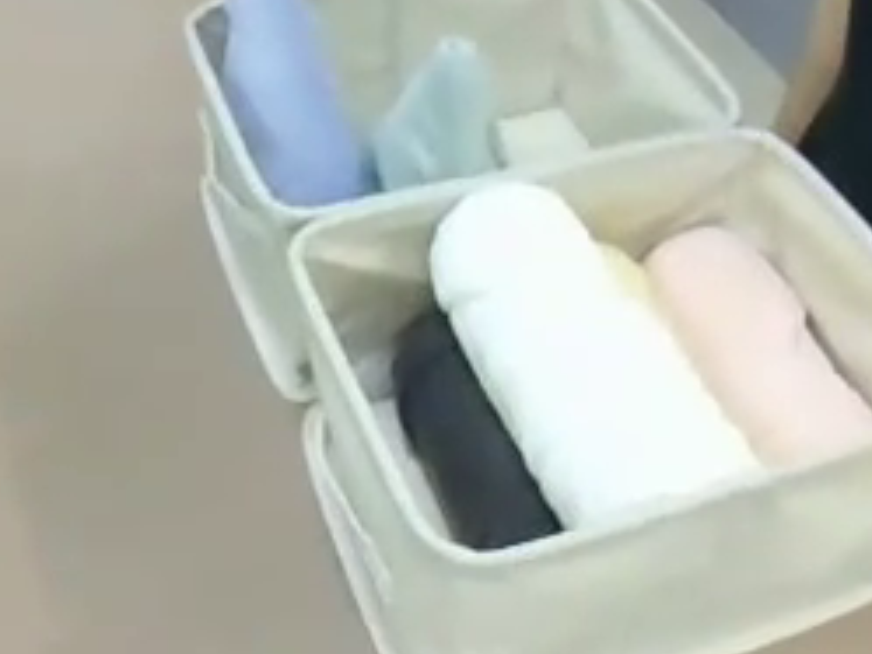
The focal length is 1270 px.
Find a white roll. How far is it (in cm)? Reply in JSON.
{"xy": [614, 421], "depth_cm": 52.2}
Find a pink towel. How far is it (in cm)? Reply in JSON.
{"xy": [737, 316], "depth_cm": 63.6}
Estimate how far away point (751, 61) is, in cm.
240.5
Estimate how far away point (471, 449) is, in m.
0.601
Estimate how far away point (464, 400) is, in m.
0.619
